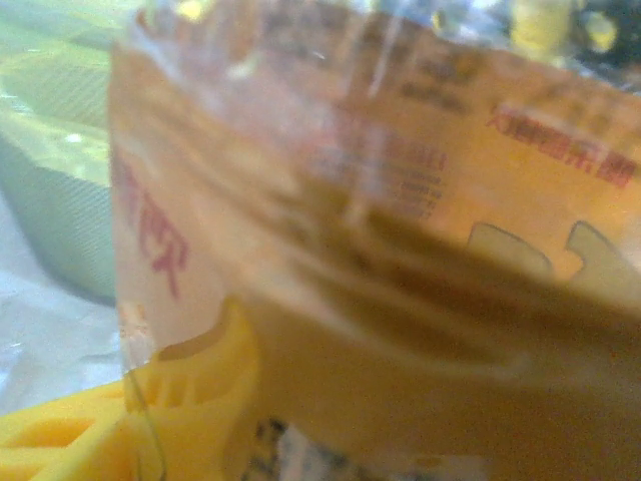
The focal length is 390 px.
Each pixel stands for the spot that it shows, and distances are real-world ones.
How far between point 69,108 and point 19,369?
0.820ft

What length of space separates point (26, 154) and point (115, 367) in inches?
6.80

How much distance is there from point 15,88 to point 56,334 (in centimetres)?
24.5

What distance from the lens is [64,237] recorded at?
11.15 inches

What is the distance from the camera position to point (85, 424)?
0.223 feet

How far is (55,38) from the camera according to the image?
14.4 cm

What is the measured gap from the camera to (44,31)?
0.14m

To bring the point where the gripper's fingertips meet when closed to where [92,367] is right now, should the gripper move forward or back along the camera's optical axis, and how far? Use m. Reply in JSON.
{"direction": "forward", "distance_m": 0.192}

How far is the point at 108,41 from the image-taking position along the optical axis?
145 millimetres

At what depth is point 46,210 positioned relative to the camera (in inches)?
10.38

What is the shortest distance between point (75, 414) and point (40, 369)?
31.4cm

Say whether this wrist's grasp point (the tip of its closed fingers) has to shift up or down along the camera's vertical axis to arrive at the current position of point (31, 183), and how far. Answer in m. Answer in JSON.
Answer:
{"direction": "up", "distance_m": 0.071}

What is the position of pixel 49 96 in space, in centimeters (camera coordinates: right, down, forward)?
(-11.2, -6.1, 16.5)

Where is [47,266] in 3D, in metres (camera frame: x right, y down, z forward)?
(-0.238, 0.022, 0.346)

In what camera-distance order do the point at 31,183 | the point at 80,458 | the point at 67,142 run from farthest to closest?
the point at 31,183 > the point at 67,142 > the point at 80,458

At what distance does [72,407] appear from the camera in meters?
0.07

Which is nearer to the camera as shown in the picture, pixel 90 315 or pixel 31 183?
pixel 31 183

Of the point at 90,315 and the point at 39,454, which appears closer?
the point at 39,454

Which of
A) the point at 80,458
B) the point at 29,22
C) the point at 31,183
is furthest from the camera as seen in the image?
the point at 31,183

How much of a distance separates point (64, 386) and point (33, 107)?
24.2 centimetres

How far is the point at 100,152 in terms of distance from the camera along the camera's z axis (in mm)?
184

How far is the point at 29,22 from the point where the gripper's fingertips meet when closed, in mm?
160

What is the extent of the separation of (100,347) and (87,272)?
0.07 m

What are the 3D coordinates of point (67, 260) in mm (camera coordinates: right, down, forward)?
(-197, 15, 311)

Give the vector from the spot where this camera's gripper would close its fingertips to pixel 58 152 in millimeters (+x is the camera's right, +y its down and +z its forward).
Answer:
(-120, -76, 88)

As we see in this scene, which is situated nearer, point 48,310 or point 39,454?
point 39,454

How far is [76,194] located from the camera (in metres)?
0.23
